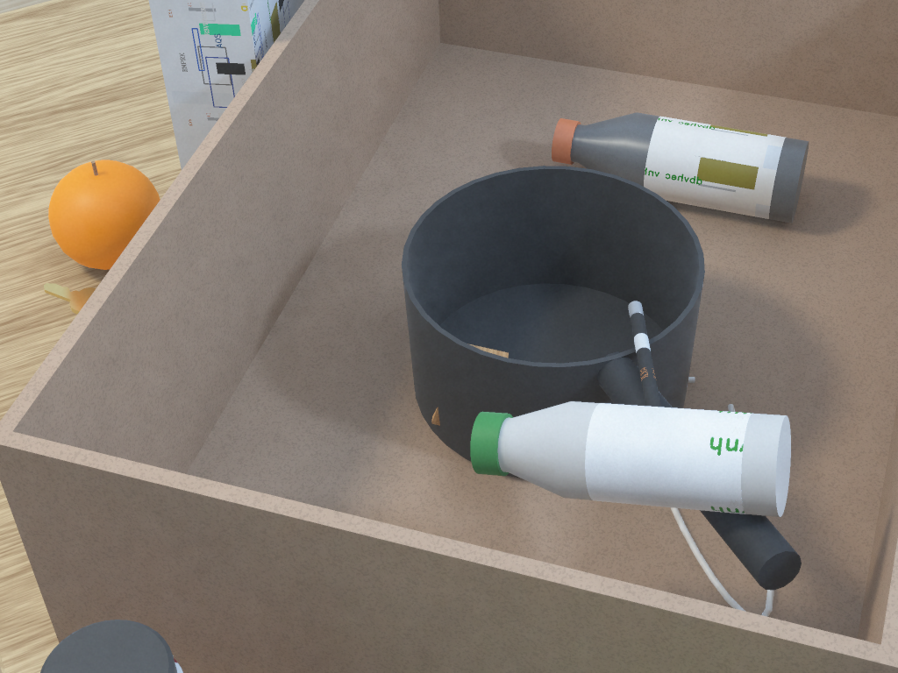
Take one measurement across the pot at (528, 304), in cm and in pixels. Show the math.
Real size ~ 17.0 cm
Edges: (409, 334), (703, 261)
Apparent size = sqrt((703 - 409)**2 + (334 - 261)**2) = 303 px
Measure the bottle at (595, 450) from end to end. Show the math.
Real size ~ 14.6 cm
Edges: (471, 441), (789, 466)
Apparent size = sqrt((789 - 471)**2 + (466 - 441)**2) = 319 px
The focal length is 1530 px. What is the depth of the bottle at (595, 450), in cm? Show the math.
Distance = focal length * real size / apparent size = 1530 * 14.6 / 319 = 70.0 cm
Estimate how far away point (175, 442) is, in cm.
86.4
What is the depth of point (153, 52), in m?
1.20
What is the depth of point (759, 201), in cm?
100.3
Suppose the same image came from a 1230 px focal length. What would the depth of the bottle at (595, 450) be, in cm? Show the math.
Distance = focal length * real size / apparent size = 1230 * 14.6 / 319 = 56.3 cm
